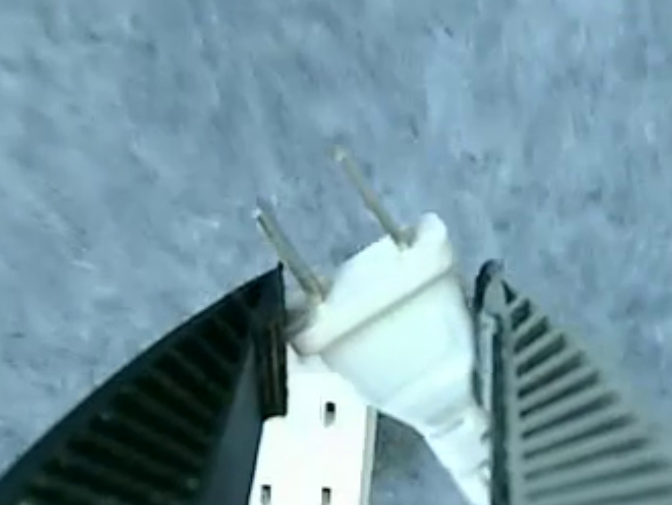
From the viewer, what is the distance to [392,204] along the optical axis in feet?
0.559

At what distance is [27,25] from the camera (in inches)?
5.86

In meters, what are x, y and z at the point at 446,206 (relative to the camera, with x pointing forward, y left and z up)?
(0.171, -0.021, 0.009)

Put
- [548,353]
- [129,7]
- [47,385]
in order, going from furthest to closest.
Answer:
1. [47,385]
2. [129,7]
3. [548,353]

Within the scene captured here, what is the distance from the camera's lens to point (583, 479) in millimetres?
92

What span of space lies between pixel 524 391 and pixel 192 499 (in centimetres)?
3.9

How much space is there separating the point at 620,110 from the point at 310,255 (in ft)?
0.207

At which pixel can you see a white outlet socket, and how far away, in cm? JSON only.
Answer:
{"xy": [312, 481], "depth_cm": 18.5}

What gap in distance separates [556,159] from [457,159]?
18 mm

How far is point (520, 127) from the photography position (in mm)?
161

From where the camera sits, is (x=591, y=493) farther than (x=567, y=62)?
No

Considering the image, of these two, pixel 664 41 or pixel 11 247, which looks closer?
pixel 664 41

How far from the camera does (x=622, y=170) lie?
16.7 cm

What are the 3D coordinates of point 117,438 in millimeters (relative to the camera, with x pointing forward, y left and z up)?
(98, 23, -19)

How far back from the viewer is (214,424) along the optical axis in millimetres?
102

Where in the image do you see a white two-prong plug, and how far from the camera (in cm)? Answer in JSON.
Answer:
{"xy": [389, 324], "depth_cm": 11.9}

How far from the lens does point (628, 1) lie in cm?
14.8

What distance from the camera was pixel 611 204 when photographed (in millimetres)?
171
